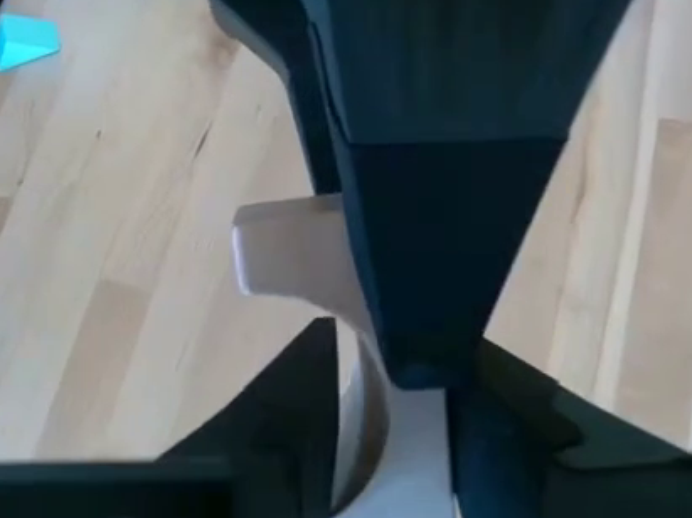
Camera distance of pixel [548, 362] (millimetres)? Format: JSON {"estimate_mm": 372}
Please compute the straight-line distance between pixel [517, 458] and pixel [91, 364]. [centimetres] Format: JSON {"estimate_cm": 39.6}
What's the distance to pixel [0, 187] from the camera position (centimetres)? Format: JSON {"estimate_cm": 44.2}
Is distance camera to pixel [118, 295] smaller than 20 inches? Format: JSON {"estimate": true}
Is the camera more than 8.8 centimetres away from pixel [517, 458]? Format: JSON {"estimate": false}
